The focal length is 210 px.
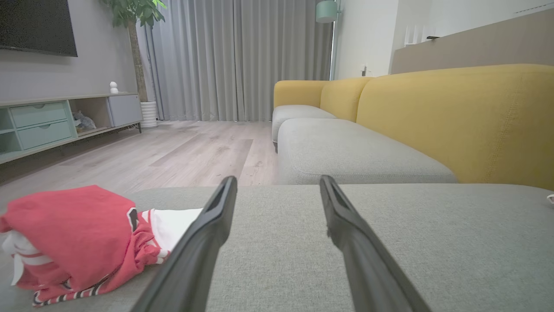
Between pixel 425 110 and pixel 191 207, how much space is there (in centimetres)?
100.7

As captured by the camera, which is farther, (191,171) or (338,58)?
(338,58)

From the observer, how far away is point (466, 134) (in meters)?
0.697

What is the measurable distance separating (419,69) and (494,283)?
1584mm

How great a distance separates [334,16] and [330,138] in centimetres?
272.2

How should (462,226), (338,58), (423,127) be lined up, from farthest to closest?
(338,58)
(423,127)
(462,226)

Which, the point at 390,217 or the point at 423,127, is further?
the point at 423,127

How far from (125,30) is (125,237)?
145.39 inches

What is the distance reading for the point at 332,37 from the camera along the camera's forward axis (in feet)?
11.015

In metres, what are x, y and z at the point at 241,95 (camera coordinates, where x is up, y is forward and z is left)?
(1.189, 3.600, 0.609)

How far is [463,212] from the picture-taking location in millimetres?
366

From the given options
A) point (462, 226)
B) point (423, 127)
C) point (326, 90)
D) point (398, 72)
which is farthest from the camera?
point (326, 90)

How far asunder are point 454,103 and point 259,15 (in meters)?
3.382

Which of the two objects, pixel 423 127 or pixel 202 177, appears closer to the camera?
pixel 423 127

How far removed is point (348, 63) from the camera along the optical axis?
2702 millimetres

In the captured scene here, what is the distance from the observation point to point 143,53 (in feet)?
10.679

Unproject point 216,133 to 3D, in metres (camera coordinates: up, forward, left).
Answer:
(0.424, 2.763, 0.795)

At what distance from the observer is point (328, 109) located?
236.2cm

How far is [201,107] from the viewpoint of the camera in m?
3.627

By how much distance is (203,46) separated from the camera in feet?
10.960

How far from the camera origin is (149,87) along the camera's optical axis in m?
3.484

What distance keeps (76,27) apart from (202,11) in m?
1.731

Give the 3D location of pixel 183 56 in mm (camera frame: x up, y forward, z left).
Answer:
(1775, 3374, 1517)
